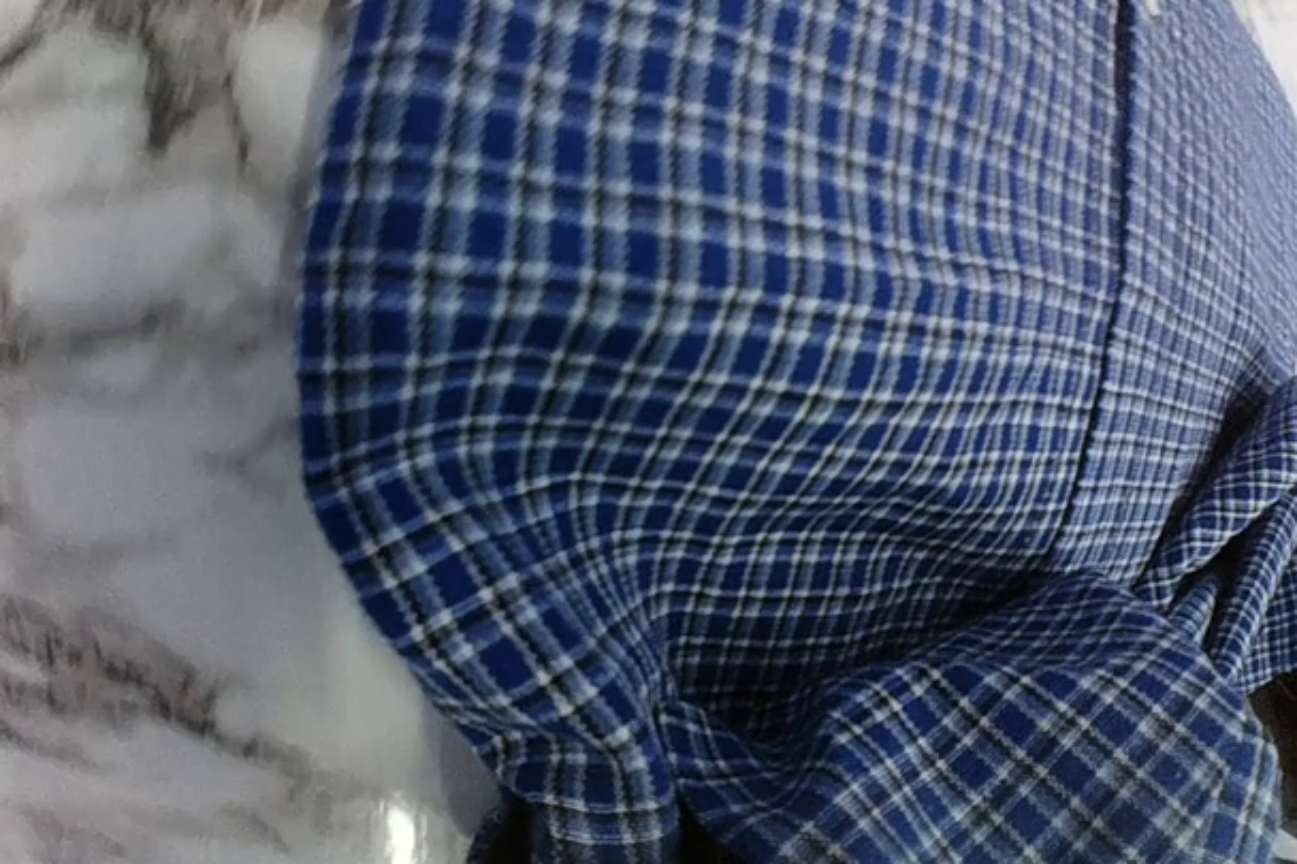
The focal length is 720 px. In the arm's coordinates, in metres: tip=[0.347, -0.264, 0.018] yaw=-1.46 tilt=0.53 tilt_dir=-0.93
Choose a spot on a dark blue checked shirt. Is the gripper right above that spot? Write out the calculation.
Dark blue checked shirt: pixel (801, 297)
Spot straight below the gripper: (634, 759)
Gap right in the picture ≈ 0.028 m
Gap up in the picture ≈ 0.063 m
Picture right, in the arm's axes = (cos(yaw), sin(yaw)) = (cos(-1.46), sin(-1.46)) = (0.111, -0.994)
Picture up, in the arm's axes = (-sin(yaw), cos(yaw)) = (0.994, 0.111)
Move = gap right × picture right + gap up × picture up = 0.028 × (0.111, -0.994) + 0.063 × (0.994, 0.111) = (0.066, -0.021) m
Goal = tip + move = (0.347, -0.264) + (0.066, -0.021) = (0.413, -0.285) m
Length of the move = √(0.066² + (-0.021)²) = 0.069 m
Lined up (within 0.02 m)? 0.069 ≥ 0.02, so no
